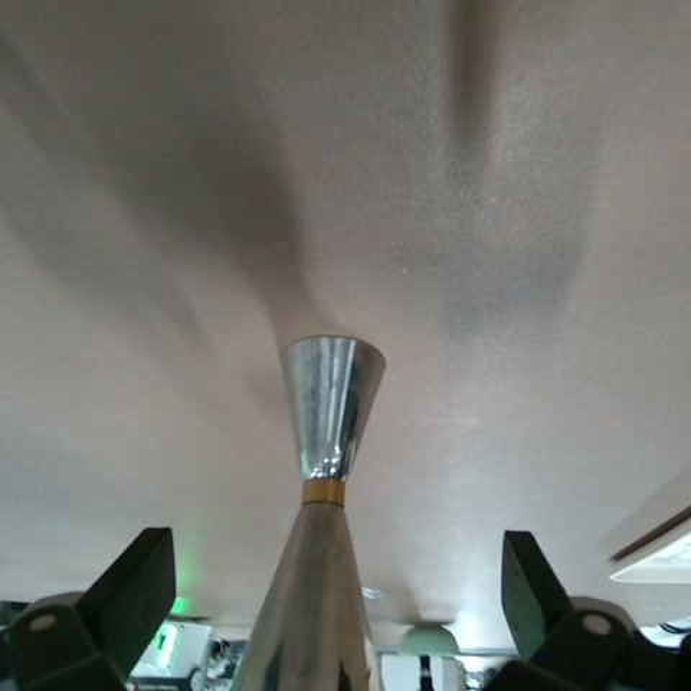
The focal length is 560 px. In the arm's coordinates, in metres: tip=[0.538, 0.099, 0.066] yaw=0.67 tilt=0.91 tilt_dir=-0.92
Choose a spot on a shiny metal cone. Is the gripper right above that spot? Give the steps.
Shiny metal cone: pixel (308, 644)
Where the gripper would land: (338, 562)
Offset right in the picture ≈ -0.005 m
Offset up in the picture ≈ 0.016 m, after correcting for the viewing angle (in raw pixels, the point is below the landing spot)
Picture right, in the arm's axes = (cos(yaw), sin(yaw)) = (cos(0.67), sin(0.67)) = (0.784, 0.621)
Picture up, in the arm's axes = (-sin(yaw), cos(yaw)) = (-0.621, 0.784)
Move = offset right × picture right + offset up × picture up = -0.005 × (0.784, 0.621) + 0.016 × (-0.621, 0.784) = (-0.014, 0.009) m
Target = tip + move = (0.538, 0.099) + (-0.014, 0.009) = (0.524, 0.108) m
Distance to move = √((-0.014)² + 0.009²) = 0.017 m
Lined up (within 0.02 m)? 0.017 < 0.02, so yes
